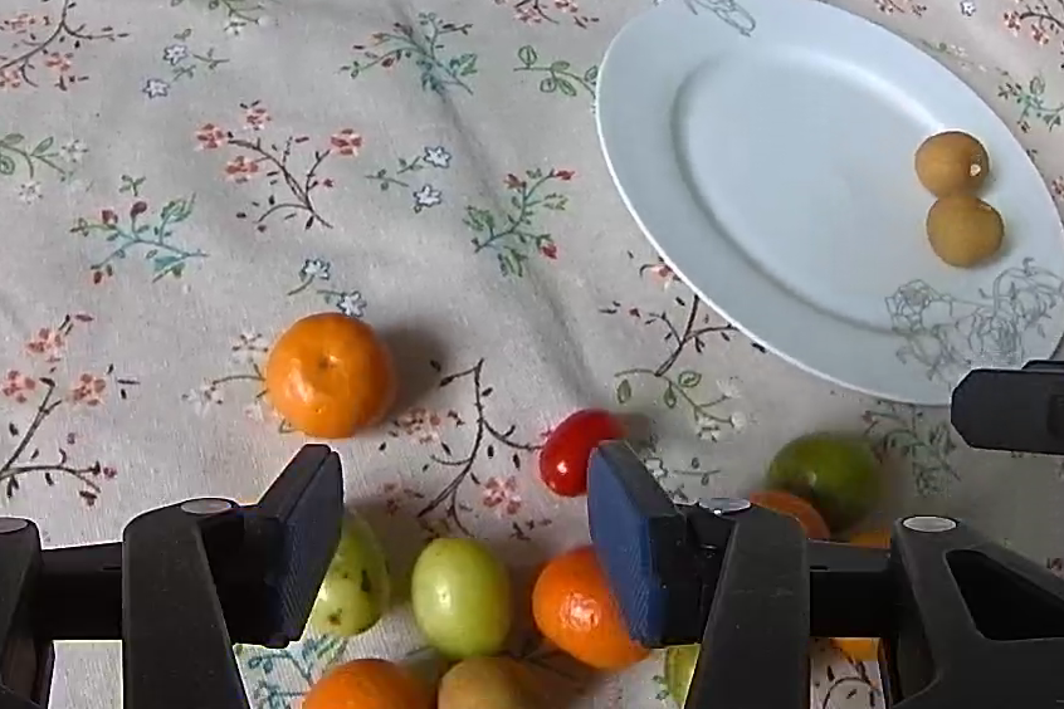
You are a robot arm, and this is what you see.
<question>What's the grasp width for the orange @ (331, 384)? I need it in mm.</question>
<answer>32 millimeters</answer>
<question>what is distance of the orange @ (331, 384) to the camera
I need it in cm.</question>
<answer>23.3 centimeters</answer>
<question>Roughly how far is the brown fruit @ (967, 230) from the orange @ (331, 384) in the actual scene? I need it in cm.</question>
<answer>23.8 centimeters</answer>
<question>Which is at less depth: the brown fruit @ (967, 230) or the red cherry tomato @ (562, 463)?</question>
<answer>The red cherry tomato</answer>
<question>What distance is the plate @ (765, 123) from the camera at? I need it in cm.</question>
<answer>35.5 centimeters</answer>
